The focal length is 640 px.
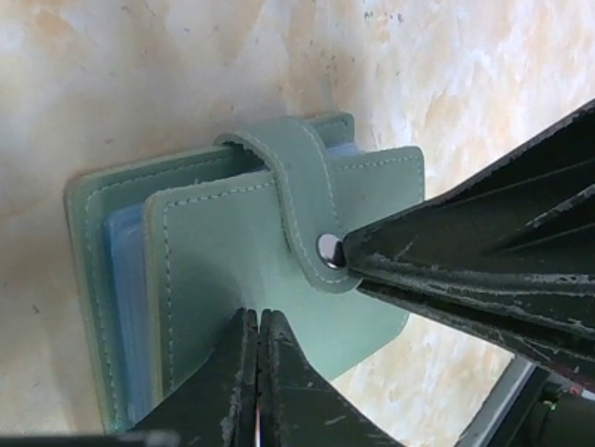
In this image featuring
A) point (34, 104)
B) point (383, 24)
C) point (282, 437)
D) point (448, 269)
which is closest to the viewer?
point (282, 437)

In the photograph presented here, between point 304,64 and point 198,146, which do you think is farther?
point 304,64

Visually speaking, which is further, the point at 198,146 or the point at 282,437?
the point at 198,146

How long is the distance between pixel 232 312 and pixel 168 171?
0.036 m

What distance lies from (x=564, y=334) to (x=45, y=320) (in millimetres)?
108

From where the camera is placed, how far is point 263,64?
0.175 m

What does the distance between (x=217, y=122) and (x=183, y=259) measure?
0.154ft

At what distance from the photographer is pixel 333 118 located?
0.649 ft

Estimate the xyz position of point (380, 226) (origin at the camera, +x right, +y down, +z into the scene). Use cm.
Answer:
(2.1, 0.1, 16.4)

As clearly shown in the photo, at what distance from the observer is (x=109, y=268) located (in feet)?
0.453

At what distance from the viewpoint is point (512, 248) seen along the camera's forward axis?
143 millimetres

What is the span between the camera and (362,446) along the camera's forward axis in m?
0.077

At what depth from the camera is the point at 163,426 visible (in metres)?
0.080

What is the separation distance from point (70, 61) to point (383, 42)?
0.402ft

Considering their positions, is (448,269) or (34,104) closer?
(34,104)

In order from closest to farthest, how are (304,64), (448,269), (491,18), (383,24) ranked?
(448,269) → (304,64) → (383,24) → (491,18)

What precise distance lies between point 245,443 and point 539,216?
99 millimetres

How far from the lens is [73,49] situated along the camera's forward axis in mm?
129

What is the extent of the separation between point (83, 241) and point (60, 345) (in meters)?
0.023

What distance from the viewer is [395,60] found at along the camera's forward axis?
22.9cm

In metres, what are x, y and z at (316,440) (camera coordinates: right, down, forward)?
(0.002, 0.026, 0.076)

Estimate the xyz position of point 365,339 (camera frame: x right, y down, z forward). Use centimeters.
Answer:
(2.0, 3.5, 19.6)

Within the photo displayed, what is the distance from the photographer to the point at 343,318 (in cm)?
18.3
